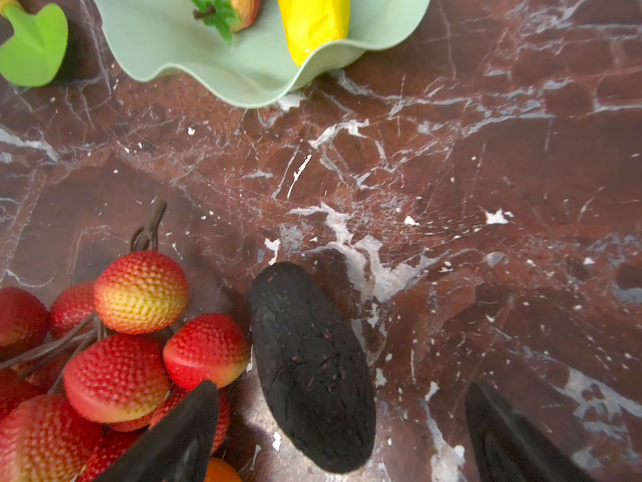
A laser rangefinder at the camera fires one pulse that strikes both the dark avocado and the green toy shovel. Does the reflection off the dark avocado come back later?
Answer: No.
If this image loads line by line from the top down, which of the green toy shovel or the dark avocado appears on screen first?
Answer: The green toy shovel.
Is the dark avocado the wrong answer to 'which is more to the right in this image, the dark avocado or the green toy shovel?'
Answer: No.
If the arm was aimed at the dark avocado but stopped at the green toy shovel, on which side of its target did it miss, left or right?
Answer: Left.
If detections are sorted by top-left-origin y in ascending order, which comes first, the dark avocado or the green toy shovel?
Answer: The green toy shovel.
